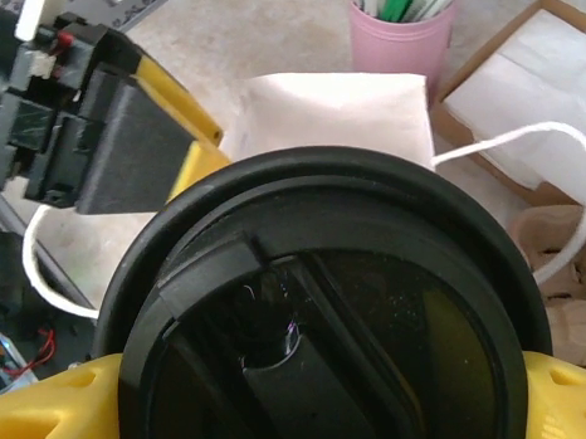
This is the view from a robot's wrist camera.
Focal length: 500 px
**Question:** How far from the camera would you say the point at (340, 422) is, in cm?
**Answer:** 7.8 centimetres

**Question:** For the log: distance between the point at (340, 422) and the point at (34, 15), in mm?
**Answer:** 200 millimetres

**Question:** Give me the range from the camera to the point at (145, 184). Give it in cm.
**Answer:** 21.4 centimetres

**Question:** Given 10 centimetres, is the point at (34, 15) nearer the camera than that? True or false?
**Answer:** False

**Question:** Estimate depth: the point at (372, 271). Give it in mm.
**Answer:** 77 millimetres

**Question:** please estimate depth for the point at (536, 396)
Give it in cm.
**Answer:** 7.7 centimetres

